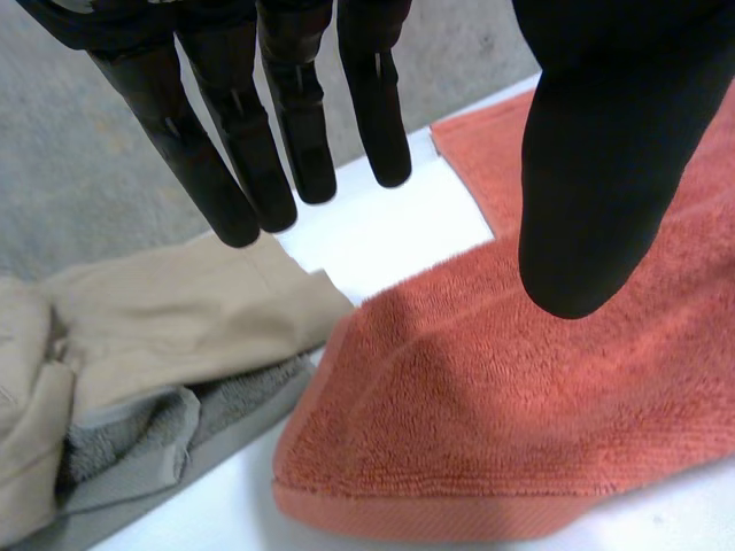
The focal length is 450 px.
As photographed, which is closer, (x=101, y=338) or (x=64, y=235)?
(x=101, y=338)

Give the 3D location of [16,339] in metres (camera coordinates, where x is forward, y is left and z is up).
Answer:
(0.262, 0.206, -0.035)

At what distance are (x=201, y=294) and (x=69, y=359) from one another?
108 millimetres

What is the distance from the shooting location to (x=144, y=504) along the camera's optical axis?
20.1cm

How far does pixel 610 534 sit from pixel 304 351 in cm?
17.2

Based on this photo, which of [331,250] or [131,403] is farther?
[331,250]

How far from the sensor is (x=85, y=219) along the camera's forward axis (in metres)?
0.577

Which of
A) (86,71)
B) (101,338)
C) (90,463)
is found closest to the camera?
(90,463)

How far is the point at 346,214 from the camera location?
409 millimetres

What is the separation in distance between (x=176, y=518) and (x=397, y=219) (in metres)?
0.265

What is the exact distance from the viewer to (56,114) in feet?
1.704

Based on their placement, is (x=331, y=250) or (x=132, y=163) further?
(x=132, y=163)

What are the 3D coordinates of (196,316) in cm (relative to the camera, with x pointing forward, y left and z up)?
(34.0, 13.0, -2.8)

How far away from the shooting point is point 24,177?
534 millimetres

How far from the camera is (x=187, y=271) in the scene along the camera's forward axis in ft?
1.303

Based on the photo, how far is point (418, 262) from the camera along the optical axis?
0.326m

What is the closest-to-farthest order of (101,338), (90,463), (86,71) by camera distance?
1. (90,463)
2. (101,338)
3. (86,71)

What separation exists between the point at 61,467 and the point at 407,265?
231 millimetres

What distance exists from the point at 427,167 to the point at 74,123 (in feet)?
1.386

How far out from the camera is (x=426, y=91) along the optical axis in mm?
623

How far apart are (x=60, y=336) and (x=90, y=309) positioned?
2.37 inches

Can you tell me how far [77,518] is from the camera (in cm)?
20.1

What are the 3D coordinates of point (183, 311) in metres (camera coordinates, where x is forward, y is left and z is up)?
(0.348, 0.144, -0.025)
